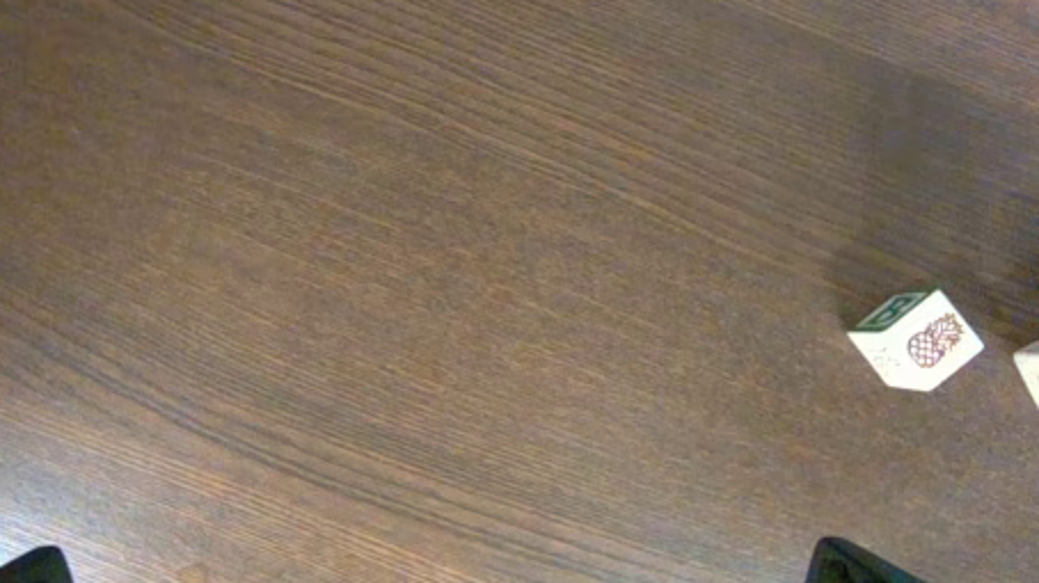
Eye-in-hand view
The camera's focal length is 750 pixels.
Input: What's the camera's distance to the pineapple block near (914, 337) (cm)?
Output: ~29.8 centimetres
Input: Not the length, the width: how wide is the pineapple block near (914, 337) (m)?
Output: ~0.039 metres
